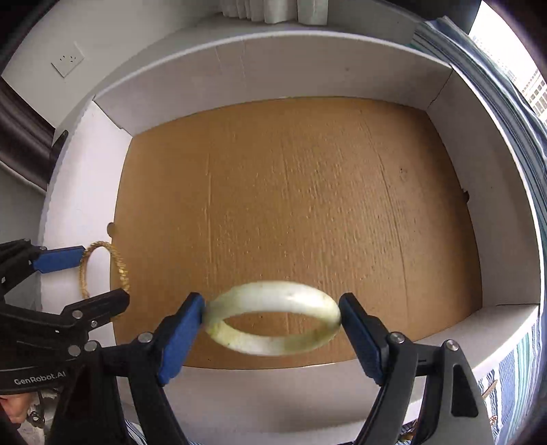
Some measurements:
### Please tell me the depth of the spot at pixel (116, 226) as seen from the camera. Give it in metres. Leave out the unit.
0.187

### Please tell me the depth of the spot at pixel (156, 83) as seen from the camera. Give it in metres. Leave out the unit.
0.143

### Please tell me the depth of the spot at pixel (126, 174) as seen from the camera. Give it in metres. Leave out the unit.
0.203

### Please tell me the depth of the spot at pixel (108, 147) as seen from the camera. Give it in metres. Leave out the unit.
0.170

